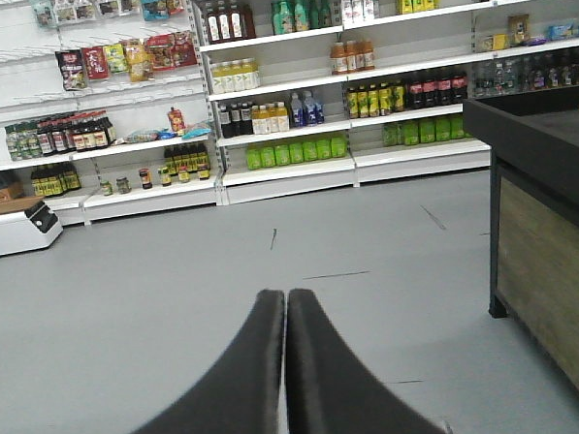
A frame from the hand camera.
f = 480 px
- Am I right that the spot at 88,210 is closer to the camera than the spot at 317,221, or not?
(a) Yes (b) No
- (b) No
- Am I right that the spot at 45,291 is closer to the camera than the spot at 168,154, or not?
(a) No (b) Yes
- (b) Yes
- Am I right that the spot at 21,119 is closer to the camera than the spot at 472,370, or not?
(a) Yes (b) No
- (b) No
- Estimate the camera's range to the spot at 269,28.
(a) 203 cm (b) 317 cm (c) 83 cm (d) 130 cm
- (b) 317 cm
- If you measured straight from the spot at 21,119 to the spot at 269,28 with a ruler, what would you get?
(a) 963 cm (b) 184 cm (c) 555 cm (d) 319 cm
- (b) 184 cm
